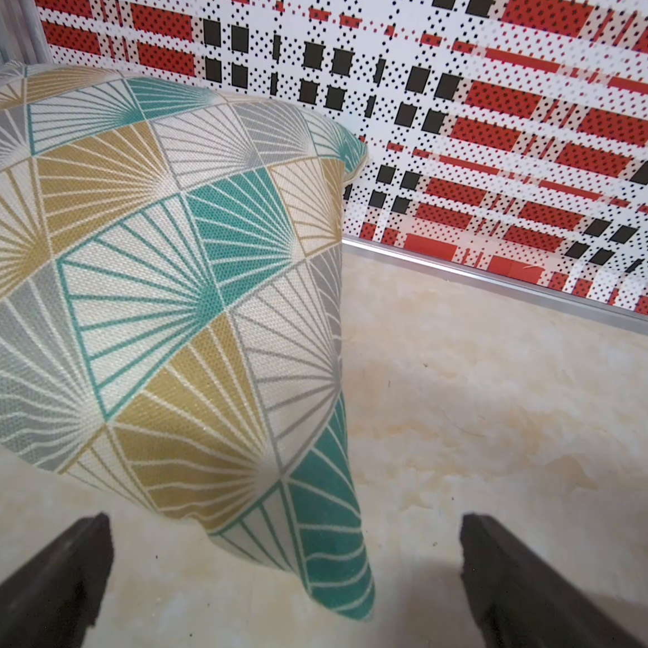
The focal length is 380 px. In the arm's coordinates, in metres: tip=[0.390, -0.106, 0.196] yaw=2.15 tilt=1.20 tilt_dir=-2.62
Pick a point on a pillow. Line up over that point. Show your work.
Pillow: pixel (50, 278)
Where the gripper would land: (237, 621)
Error right in the image: about -0.103 m
Error up in the image: about 0.103 m
Image right, in the arm's axes = (cos(yaw), sin(yaw)) = (cos(2.15), sin(2.15)) = (-0.547, 0.837)
Image up, in the arm's axes = (-sin(yaw), cos(yaw)) = (-0.837, -0.547)
Move = error right * image right + error up * image up = -0.103 * (-0.547, 0.837) + 0.103 * (-0.837, -0.547) = (-0.030, -0.143) m
New position = tip + move = (0.390, -0.106) + (-0.030, -0.143) = (0.360, -0.249) m
Length of the move = sqrt((-0.030)^2 + (-0.143)^2) = 0.146 m
Already lined up (within 0.02 m)? 0.146 >= 0.02, so no
